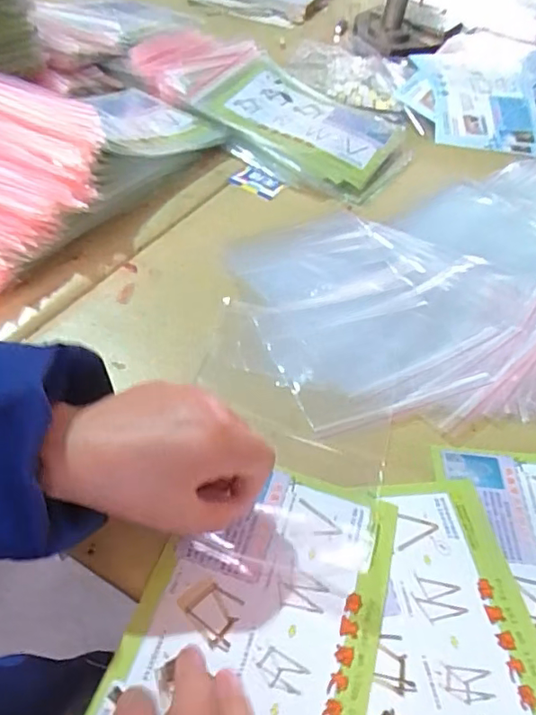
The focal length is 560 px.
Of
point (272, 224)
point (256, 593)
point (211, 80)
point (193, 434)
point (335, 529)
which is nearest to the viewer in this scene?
point (193, 434)

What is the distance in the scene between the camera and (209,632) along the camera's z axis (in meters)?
0.314

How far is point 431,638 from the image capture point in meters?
0.333

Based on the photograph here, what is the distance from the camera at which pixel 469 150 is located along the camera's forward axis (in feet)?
2.493

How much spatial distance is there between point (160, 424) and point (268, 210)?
38.0 cm

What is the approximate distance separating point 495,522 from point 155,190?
1.476ft

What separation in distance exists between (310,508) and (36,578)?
2.800 ft

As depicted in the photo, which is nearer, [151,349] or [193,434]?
[193,434]

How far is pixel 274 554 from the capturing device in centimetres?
35.3

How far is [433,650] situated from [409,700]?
0.034 metres

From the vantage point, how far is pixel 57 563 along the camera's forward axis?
103.6cm

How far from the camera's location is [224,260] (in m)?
0.552

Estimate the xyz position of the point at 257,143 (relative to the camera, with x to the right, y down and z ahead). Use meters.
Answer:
(-0.014, -0.250, 0.672)

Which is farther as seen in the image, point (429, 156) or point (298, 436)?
point (429, 156)

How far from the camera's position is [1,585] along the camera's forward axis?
993mm

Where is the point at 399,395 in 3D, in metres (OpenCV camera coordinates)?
(0.105, 0.032, 0.456)

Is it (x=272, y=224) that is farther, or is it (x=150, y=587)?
(x=272, y=224)

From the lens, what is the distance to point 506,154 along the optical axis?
74.8cm

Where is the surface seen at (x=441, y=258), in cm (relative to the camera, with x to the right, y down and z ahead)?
(17.3, -9.8, 58.1)

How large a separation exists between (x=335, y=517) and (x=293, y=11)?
36.50 inches

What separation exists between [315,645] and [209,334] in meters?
0.259

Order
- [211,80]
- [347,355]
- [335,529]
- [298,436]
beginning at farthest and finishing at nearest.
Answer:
1. [211,80]
2. [347,355]
3. [298,436]
4. [335,529]

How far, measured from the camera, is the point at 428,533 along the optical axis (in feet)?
1.243
